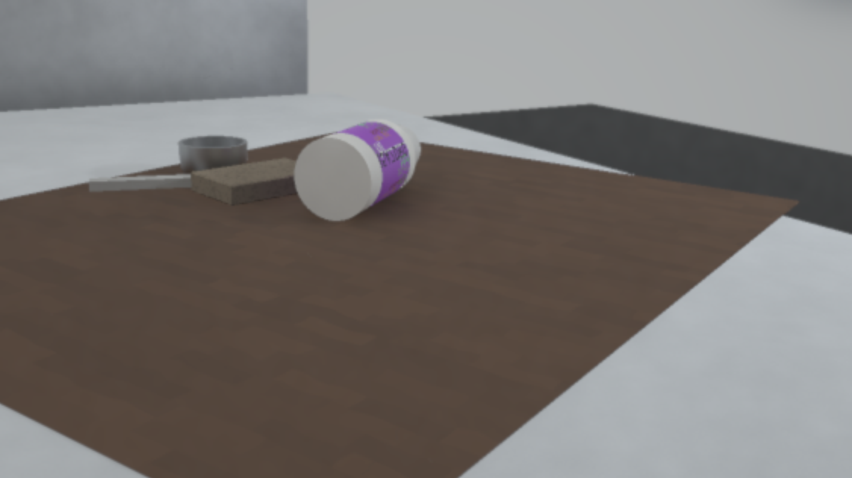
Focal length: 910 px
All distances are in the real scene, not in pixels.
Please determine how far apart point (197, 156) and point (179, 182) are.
About 0.02 meters

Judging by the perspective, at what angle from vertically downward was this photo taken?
About 73 deg

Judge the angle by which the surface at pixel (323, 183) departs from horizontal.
About 90 deg

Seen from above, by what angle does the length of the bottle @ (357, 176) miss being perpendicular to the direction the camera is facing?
About 70 deg

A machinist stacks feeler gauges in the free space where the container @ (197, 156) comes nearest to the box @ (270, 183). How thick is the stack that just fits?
About 0.01 meters

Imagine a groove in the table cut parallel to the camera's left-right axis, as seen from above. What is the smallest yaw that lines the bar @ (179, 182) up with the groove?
About 17 deg

